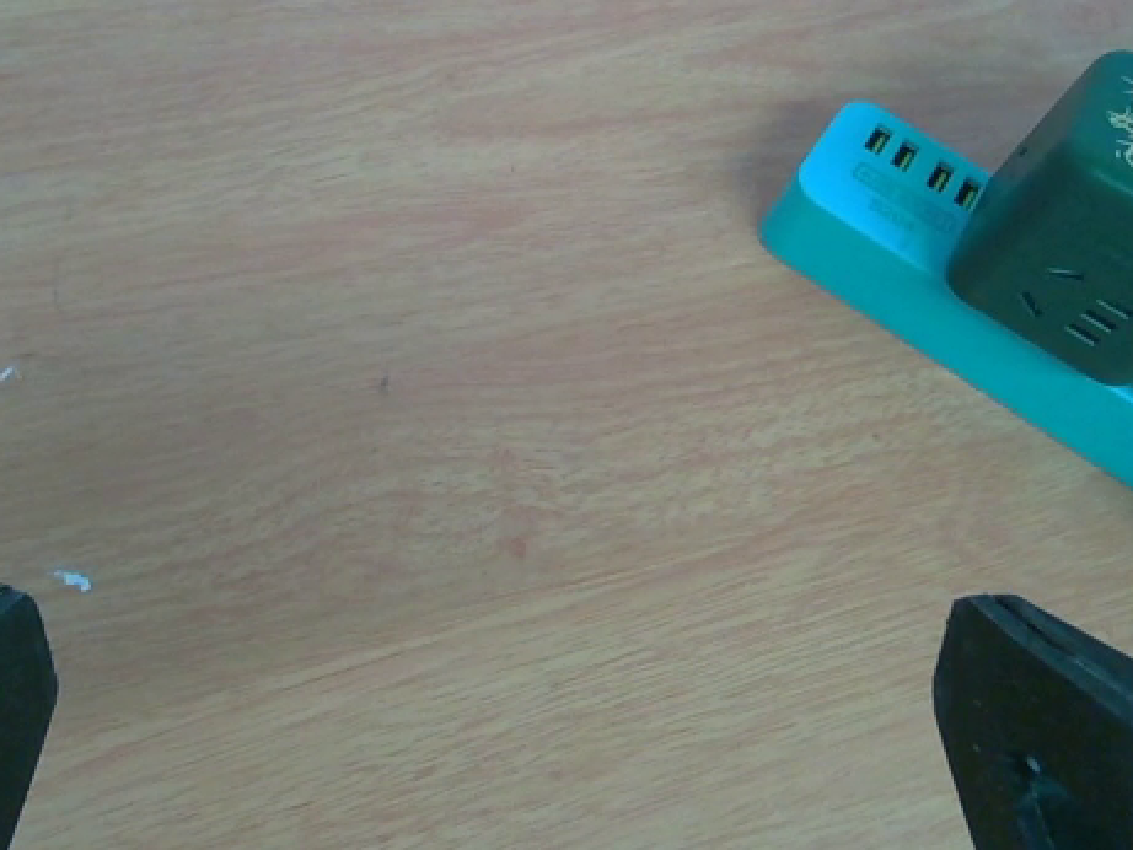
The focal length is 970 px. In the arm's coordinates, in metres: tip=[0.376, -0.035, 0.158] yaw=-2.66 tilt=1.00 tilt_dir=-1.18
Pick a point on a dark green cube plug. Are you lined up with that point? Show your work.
Dark green cube plug: at (1126, 224)
Going straight down, the gripper lands at: (405, 777)
Offset right in the picture: about 0.159 m
Offset up in the picture: about 0.116 m
Picture right, in the arm's axes = (cos(yaw), sin(yaw)) = (cos(-2.66), sin(-2.66)) = (-0.886, -0.463)
Picture up, in the arm's axes = (-sin(yaw), cos(yaw)) = (0.463, -0.886)
Move = offset right * picture right + offset up * picture up = 0.159 * (-0.886, -0.463) + 0.116 * (0.463, -0.886) = (-0.087, -0.176) m
Target = tip + move = (0.376, -0.035) + (-0.087, -0.176) = (0.289, -0.211) m
Distance to move = sqrt((-0.087)^2 + (-0.176)^2) = 0.196 m
Lined up (within 0.02 m)? 0.196 >= 0.02, so no
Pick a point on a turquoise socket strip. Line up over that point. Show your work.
Turquoise socket strip: at (871, 217)
Going straight down, the gripper lands at: (405, 777)
Offset right in the picture: about 0.126 m
Offset up in the picture: about 0.151 m
Picture right, in the arm's axes = (cos(yaw), sin(yaw)) = (cos(-2.66), sin(-2.66)) = (-0.886, -0.463)
Picture up, in the arm's axes = (-sin(yaw), cos(yaw)) = (0.463, -0.886)
Move = offset right * picture right + offset up * picture up = 0.126 * (-0.886, -0.463) + 0.151 * (0.463, -0.886) = (-0.042, -0.192) m
Target = tip + move = (0.376, -0.035) + (-0.042, -0.192) = (0.334, -0.227) m
Distance to move = sqrt((-0.042)^2 + (-0.192)^2) = 0.197 m
Lined up before moving (within 0.02 m)? 0.197 >= 0.02, so no
